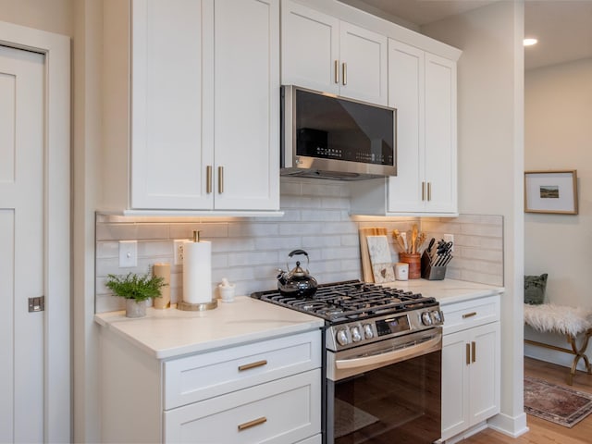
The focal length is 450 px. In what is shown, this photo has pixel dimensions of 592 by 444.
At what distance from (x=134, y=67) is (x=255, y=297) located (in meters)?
1.23

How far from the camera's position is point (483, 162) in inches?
116

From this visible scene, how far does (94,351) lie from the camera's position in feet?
6.37

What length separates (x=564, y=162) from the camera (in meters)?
4.18

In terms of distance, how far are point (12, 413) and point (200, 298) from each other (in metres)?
0.91

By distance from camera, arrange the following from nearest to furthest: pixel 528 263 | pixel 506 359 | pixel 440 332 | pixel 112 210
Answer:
pixel 112 210 → pixel 440 332 → pixel 506 359 → pixel 528 263

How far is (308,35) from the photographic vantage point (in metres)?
2.24

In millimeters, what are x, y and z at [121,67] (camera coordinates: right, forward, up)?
(-685, 1779, 605)

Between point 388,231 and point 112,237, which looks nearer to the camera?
point 112,237

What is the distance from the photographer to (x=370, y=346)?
6.57 feet

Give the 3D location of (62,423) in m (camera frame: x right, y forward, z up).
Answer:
(-1.04, 2.01, -0.89)

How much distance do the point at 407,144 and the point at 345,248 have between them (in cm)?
74

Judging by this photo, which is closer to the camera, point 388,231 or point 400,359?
point 400,359

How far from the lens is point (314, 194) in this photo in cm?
271

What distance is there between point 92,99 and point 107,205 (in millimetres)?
470

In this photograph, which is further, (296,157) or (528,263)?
(528,263)

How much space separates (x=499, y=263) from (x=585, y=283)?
1792 mm

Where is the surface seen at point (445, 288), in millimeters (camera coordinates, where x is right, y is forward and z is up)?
(915, 2771, -405)

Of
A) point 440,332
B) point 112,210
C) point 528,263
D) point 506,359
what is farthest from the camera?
point 528,263

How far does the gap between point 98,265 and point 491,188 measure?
235 centimetres

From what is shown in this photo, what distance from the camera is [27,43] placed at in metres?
1.88

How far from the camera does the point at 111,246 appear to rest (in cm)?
200

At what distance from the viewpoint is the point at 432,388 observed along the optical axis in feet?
7.61
